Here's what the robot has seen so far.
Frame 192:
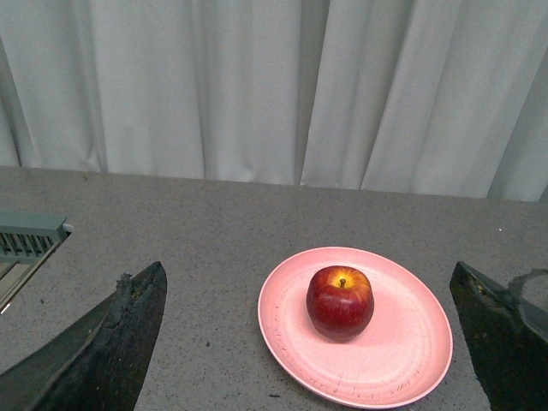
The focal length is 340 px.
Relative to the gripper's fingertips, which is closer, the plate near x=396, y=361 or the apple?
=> the apple
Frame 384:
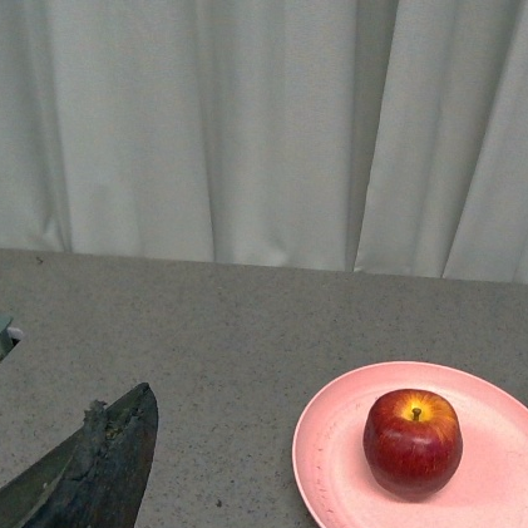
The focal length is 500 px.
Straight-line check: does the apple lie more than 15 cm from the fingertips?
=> yes
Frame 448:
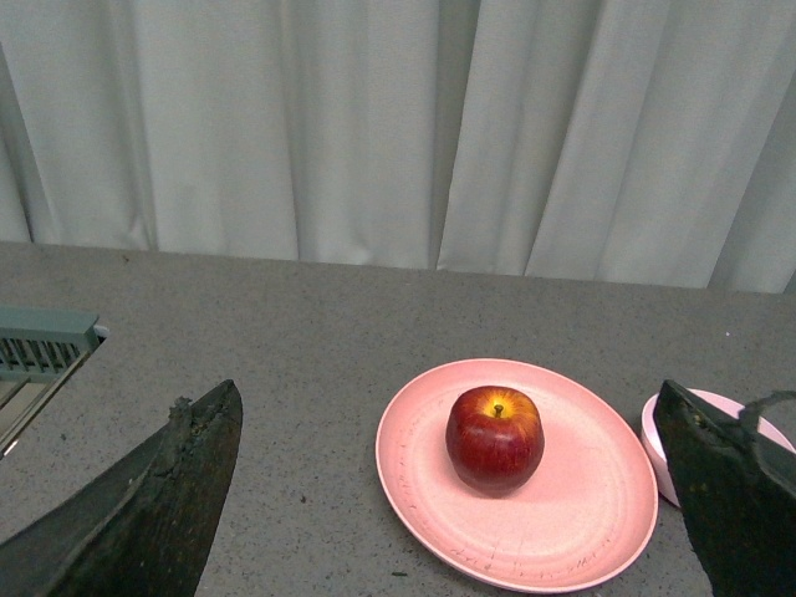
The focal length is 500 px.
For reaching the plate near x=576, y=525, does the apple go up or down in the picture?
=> down
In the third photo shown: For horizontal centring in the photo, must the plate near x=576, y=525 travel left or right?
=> left
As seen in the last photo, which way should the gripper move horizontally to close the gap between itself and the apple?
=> right
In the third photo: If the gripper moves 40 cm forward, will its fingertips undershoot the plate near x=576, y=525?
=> no
